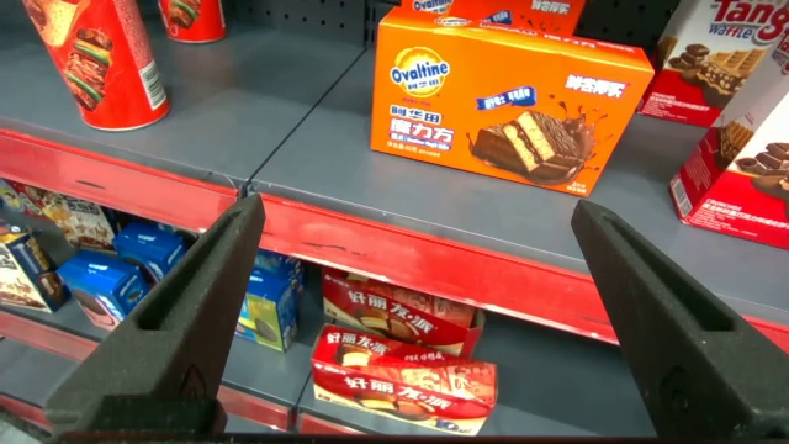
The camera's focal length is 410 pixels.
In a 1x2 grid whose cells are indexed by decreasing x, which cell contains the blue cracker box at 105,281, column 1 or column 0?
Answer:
Column 1
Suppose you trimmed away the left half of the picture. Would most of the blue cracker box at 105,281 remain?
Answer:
No
